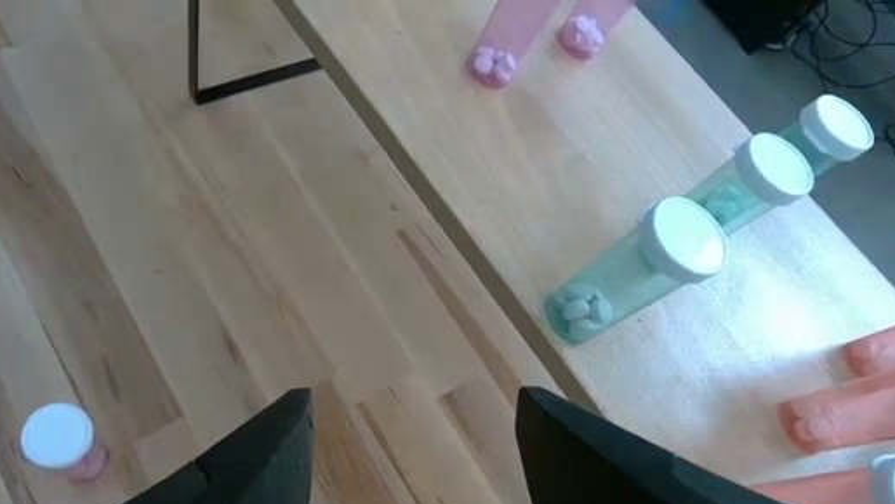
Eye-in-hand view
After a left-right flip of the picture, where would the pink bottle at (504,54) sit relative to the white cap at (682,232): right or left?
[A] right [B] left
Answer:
[A]
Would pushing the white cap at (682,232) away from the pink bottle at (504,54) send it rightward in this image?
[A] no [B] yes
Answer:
[B]
